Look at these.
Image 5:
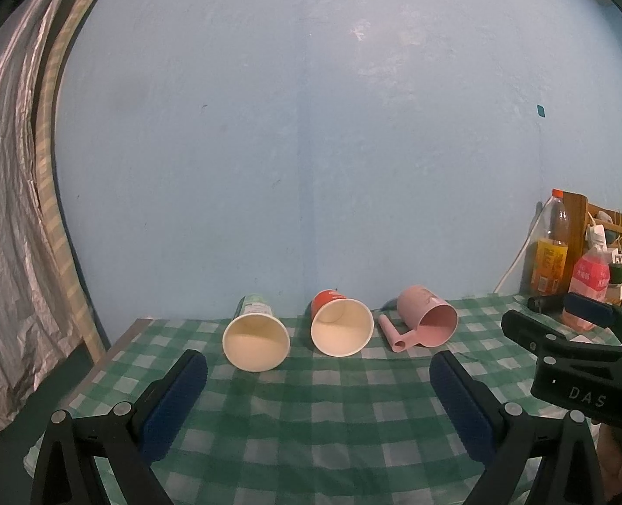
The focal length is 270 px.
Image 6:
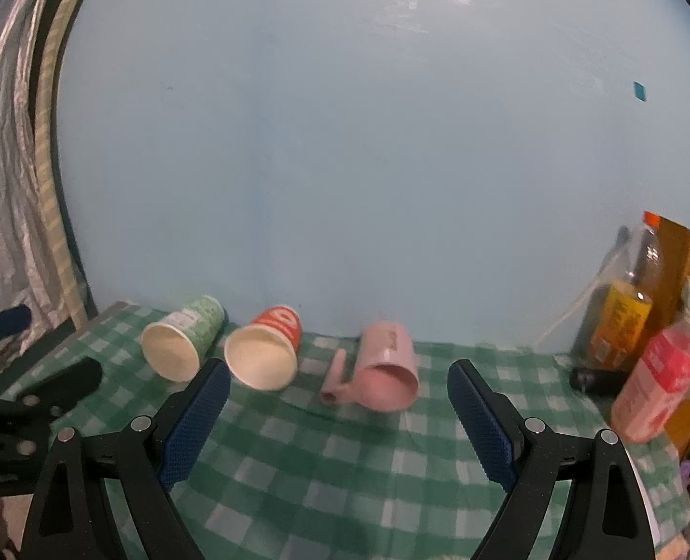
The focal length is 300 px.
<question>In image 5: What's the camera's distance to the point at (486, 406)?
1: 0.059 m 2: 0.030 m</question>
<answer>1</answer>
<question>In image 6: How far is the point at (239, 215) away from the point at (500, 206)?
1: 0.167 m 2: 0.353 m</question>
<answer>2</answer>
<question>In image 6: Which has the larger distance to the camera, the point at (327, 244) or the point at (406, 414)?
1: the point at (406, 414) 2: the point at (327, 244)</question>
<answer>2</answer>
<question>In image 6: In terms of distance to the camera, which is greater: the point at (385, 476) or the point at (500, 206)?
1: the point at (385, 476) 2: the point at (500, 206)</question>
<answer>2</answer>
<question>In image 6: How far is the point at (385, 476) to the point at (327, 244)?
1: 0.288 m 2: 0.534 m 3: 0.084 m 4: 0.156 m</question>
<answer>1</answer>
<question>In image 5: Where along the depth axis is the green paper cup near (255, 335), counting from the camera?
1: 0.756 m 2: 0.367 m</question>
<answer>2</answer>
